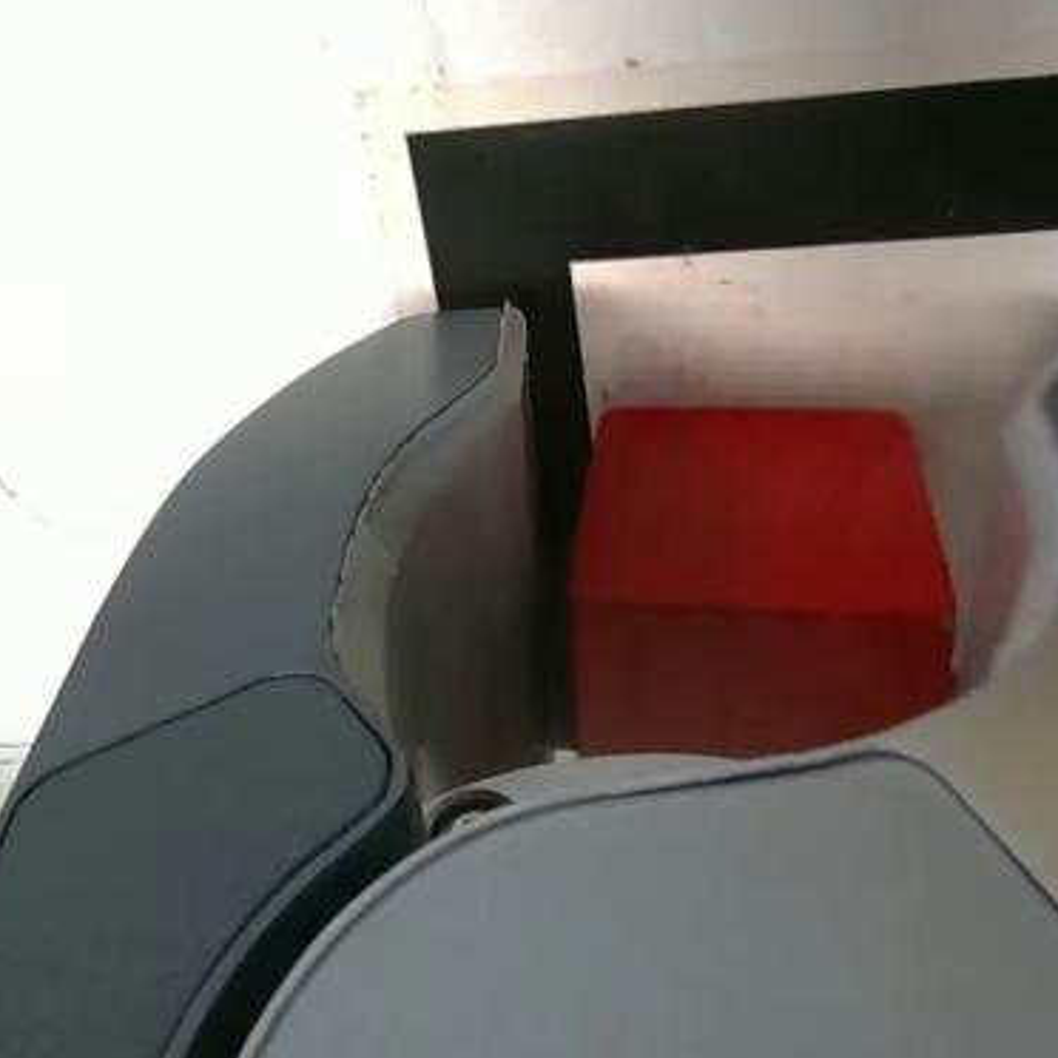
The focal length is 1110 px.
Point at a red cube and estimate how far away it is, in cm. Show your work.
Location: (763, 604)
Opposite edges: (573, 583), (948, 583)
Apparent span = 948 - 573 = 375 px
True span ~ 3.9 cm
Depth = focal length * true span / apparent span = 1110 * 3.9 / 375 = 11.5 cm
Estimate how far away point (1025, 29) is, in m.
0.119
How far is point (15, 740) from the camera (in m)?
0.211
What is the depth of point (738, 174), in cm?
13.2
